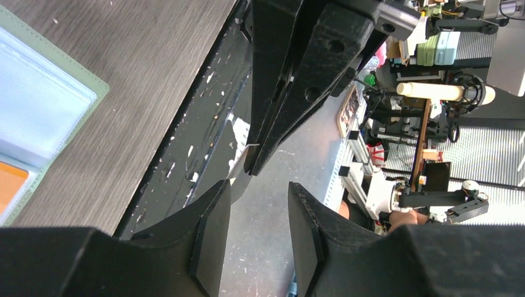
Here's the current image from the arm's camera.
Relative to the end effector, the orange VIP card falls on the left.
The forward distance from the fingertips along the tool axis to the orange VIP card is 2.2 cm.
